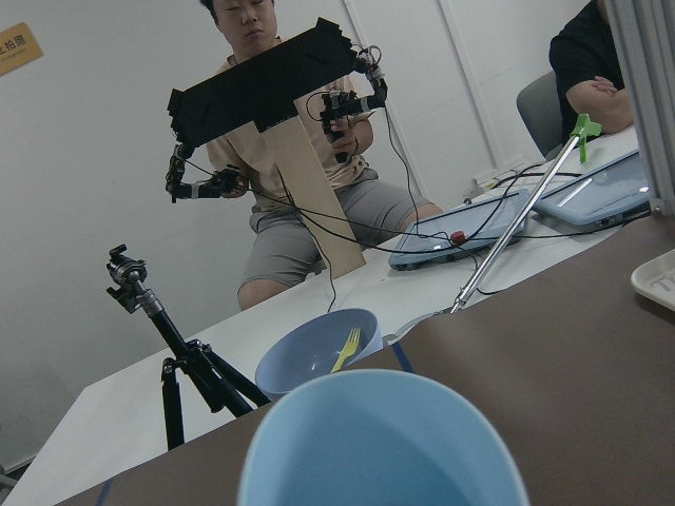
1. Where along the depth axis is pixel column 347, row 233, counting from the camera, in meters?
1.18 m.
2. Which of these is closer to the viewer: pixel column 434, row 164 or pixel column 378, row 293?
Pixel column 378, row 293.
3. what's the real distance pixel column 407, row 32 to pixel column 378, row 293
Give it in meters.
1.78 m.
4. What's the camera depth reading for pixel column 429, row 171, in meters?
2.54 m.
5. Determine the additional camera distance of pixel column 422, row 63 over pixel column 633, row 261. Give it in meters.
1.85 m.
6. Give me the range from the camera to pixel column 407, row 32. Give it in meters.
2.35 m.
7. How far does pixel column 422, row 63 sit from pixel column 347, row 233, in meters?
1.55 m.
